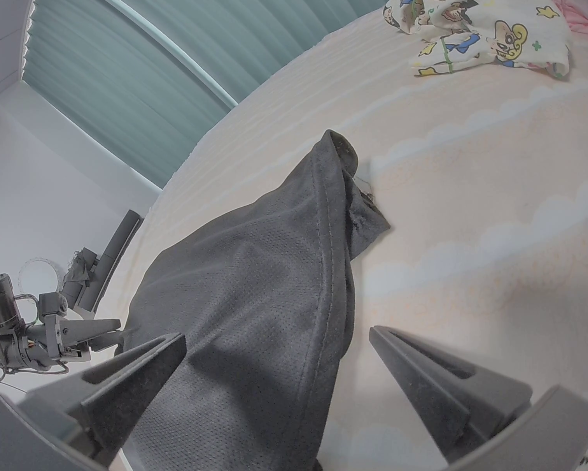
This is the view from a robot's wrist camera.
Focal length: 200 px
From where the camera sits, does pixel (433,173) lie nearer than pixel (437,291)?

Nope.

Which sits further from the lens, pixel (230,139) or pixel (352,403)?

Pixel (230,139).

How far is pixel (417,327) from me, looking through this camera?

7 cm.

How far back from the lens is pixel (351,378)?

7 cm.

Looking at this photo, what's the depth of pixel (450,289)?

7 cm.

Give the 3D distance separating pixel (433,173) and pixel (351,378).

11 cm.

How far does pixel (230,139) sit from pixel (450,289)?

55 cm.

